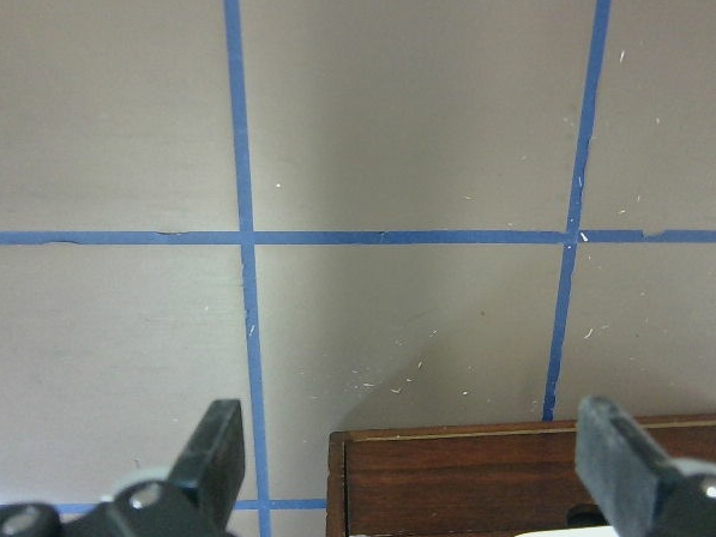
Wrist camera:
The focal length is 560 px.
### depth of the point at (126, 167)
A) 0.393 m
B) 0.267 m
A

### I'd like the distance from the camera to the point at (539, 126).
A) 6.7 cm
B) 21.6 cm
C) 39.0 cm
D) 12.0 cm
C

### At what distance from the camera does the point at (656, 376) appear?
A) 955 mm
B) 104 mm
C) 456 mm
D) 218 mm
C

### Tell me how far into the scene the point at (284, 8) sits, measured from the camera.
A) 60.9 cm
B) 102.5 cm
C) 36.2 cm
C

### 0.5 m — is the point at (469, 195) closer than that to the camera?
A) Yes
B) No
A

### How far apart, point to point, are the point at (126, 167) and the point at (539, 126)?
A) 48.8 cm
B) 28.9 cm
B

